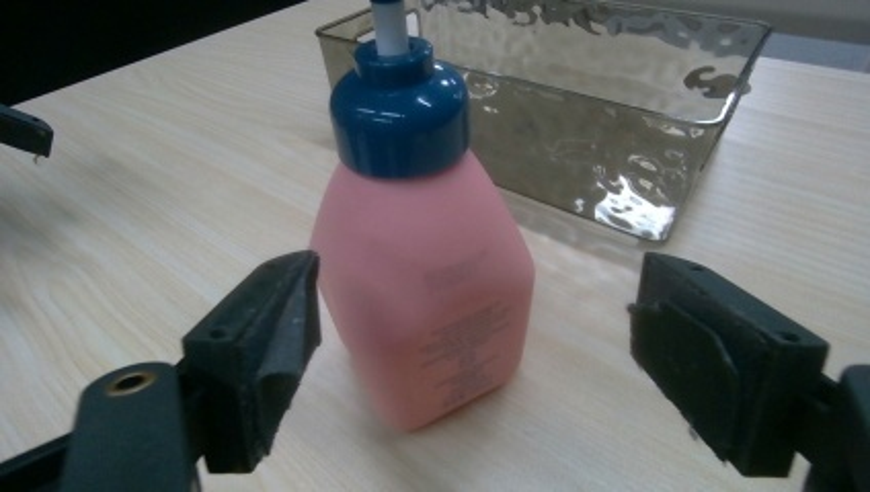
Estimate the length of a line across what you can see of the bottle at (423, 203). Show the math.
Physical size ≈ 5.7 cm
Opposite edges: (312, 246), (488, 179)
Size in pixels = sqrt((488 - 312)^2 + (246 - 179)^2) = 188 px
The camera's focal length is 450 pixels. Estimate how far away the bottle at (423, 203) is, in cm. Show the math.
Depth = focal length * physical size / size in pixels = 450 * 5.7 / 188 = 13.6 cm
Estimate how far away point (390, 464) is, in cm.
17.6
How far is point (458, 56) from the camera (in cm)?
42.5
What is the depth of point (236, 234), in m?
0.279
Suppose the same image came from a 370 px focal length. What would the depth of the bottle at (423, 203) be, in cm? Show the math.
Depth = focal length * physical size / size in pixels = 370 * 5.7 / 188 = 11.2 cm
